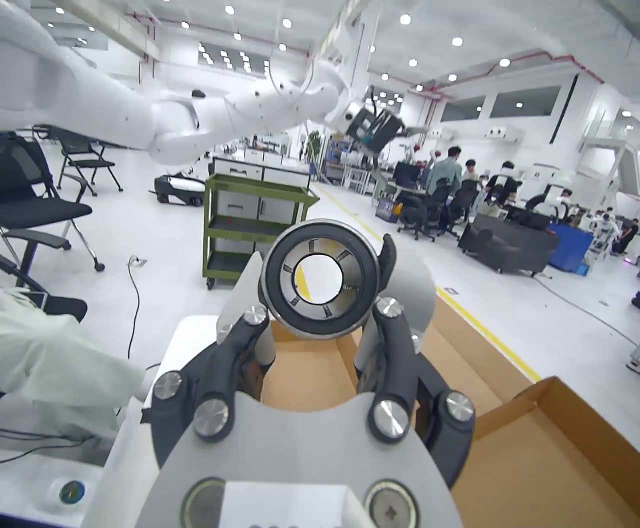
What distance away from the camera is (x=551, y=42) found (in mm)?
3320

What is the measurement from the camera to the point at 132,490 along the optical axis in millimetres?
299

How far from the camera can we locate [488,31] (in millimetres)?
3712

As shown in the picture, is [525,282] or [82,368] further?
[525,282]

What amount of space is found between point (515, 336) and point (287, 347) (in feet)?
7.410

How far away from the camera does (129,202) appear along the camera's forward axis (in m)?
2.751

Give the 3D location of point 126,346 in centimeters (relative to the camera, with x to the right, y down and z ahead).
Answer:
(-91.1, 44.9, 112.9)

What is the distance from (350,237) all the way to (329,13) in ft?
21.786

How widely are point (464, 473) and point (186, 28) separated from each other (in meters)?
8.721

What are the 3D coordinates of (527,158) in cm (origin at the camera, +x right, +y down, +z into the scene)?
(464.6, -208.7, 480.5)

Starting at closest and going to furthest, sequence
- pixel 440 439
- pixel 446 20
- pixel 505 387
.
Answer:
pixel 440 439, pixel 505 387, pixel 446 20

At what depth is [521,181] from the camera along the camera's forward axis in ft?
10.693

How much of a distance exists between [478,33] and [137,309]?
6385mm

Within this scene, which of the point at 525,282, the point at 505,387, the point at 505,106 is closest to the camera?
the point at 505,387

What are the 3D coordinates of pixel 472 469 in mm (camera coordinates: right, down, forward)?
(214, 288, 291)

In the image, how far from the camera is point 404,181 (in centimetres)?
405.8

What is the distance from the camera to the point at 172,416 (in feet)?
0.211

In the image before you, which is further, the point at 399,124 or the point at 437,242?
the point at 437,242

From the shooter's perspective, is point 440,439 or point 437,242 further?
point 437,242

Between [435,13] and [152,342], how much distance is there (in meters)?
5.972

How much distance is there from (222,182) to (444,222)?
3.929m

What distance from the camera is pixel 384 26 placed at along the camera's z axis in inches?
171.56

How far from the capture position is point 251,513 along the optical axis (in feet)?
0.137
